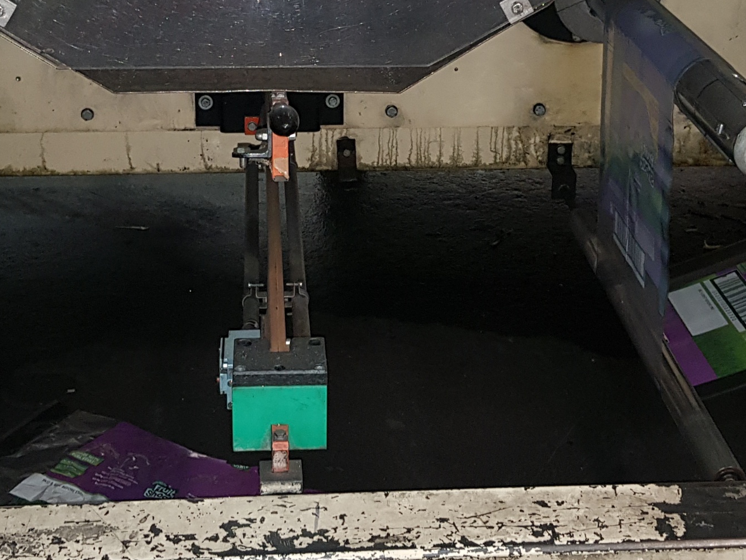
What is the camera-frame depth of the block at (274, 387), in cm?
133.7
